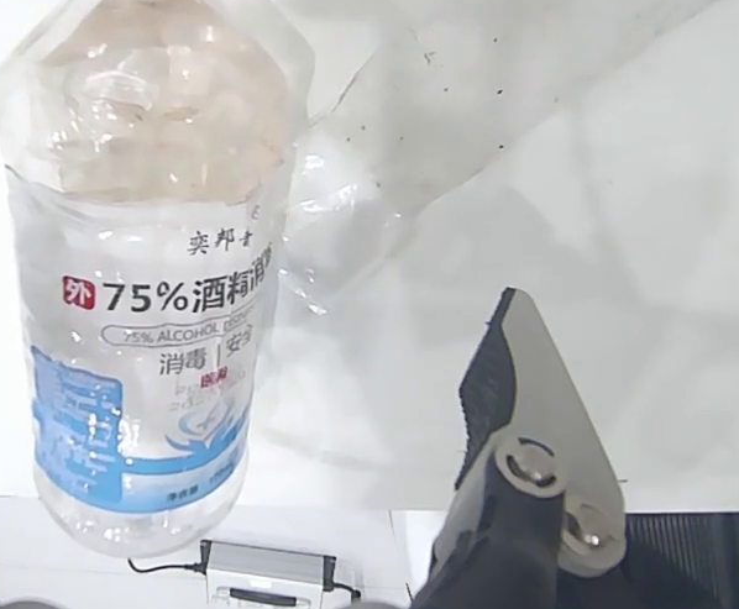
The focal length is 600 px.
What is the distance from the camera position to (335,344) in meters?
0.20

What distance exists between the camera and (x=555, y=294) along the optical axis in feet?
0.64

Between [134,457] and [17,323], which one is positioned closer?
[134,457]

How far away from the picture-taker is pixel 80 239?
0.10 metres

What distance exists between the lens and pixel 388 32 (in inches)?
5.76

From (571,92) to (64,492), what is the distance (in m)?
0.16

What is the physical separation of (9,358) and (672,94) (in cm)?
22.2

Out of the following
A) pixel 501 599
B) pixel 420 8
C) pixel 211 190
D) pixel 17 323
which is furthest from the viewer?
pixel 17 323

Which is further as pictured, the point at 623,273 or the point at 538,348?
the point at 623,273

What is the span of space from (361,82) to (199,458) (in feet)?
0.33

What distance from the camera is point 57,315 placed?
109 millimetres

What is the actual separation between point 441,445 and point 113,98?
175 millimetres

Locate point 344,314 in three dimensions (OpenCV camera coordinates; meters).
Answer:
(-0.008, 0.003, 0.194)

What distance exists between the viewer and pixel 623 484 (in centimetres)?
24.5

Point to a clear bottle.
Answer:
[145, 204]

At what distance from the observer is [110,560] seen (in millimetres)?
1252

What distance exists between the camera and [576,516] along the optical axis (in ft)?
0.31

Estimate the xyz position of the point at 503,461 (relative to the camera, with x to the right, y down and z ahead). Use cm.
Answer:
(1.9, 2.3, 9.6)
